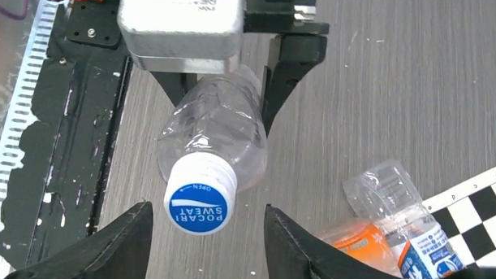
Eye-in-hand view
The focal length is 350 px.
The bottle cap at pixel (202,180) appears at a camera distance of 14 cm.
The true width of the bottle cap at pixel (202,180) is 3 cm.
